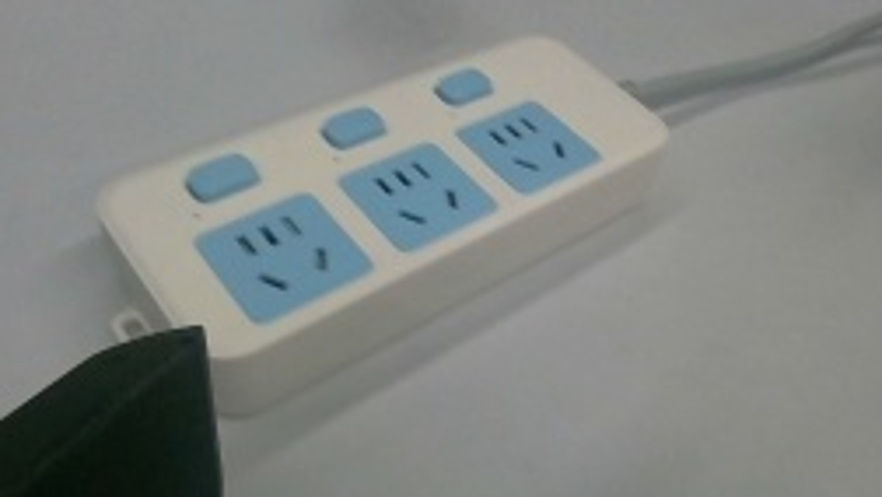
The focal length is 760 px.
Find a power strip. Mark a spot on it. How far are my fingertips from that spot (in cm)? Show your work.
Where the fingertips would meet: pixel (579, 351), depth ~ 11.4 cm
Power strip: pixel (327, 225), depth ~ 20.3 cm
Ahead = object depth - fingertip depth = 20.3 - 11.4 = 8.9 cm
Right of the fingertips ~ -6.0 cm
Down from the fingertips ~ -2.8 cm
Distance = sqrt(ahead**2 + right**2 + down**2) = sqrt(8.9**2 + (-6.0)**2 + (-2.8)**2) = 11.1 cm
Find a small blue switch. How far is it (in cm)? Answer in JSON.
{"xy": [467, 85], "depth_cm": 25.0}
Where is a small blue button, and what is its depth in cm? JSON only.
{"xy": [222, 176], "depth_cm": 20.9}
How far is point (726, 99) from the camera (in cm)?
32.2
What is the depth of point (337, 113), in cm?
23.2
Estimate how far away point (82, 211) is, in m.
0.23
